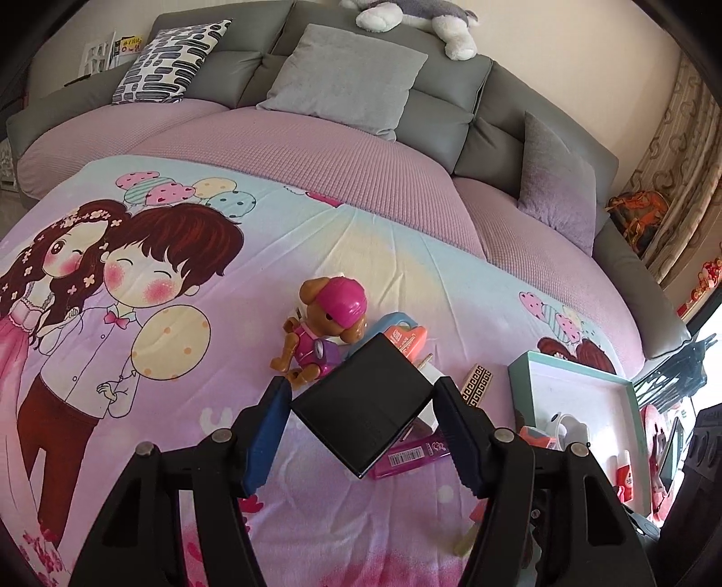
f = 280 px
the black box at (361,407) depth (m): 0.103
spatial distance the black box at (361,407) to point (390,493) (m): 0.097
line length point (302,183) to point (153,216) (m): 0.224
point-to-point distance point (394,218)–point (453,338) (m): 0.223
range point (315,461) to point (228,142) (m): 0.523
point (302,183) observed depth (m): 0.377
depth at point (453,338) (m): 0.254
